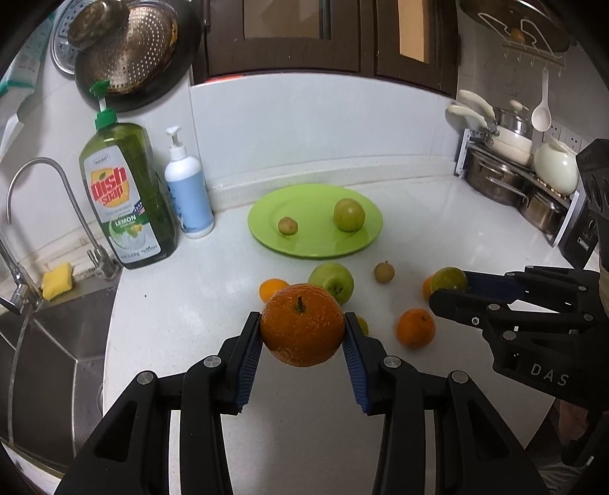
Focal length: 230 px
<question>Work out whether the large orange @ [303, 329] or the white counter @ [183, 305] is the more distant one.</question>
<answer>The white counter.</answer>
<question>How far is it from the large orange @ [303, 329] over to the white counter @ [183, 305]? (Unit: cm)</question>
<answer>23.2 cm.</answer>
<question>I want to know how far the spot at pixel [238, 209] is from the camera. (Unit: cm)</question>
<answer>43.8 cm.</answer>
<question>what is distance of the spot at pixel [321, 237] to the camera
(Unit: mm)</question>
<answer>355 mm.</answer>
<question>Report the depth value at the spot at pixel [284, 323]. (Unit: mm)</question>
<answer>95 mm.</answer>
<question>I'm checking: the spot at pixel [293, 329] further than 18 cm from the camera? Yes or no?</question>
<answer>No.</answer>
